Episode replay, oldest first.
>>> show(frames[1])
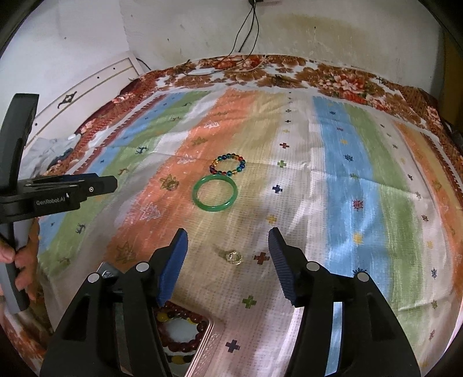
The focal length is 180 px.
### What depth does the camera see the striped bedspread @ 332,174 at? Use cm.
28.0

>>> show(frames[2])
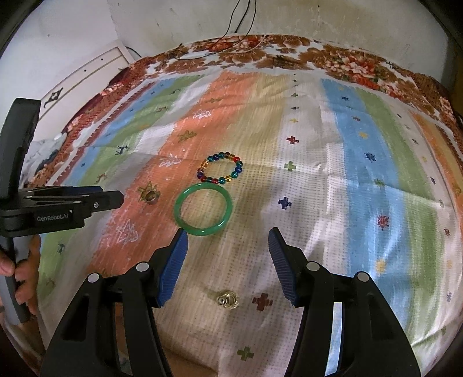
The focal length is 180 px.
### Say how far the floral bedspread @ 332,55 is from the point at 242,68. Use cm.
40.7

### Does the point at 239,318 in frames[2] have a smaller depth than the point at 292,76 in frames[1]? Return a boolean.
true

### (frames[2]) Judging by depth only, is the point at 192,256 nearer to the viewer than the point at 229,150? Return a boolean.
true

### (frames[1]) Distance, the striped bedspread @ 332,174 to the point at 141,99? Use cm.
84.8

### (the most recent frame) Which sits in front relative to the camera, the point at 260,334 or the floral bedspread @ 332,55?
point at 260,334

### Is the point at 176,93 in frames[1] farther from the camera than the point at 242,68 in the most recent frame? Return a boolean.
true

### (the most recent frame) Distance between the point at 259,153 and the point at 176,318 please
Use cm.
24.0

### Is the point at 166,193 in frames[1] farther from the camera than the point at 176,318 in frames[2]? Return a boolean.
true

